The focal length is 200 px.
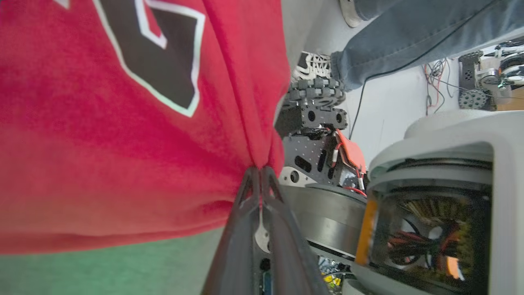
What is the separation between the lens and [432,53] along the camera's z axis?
52.8 cm

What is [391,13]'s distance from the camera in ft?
1.84
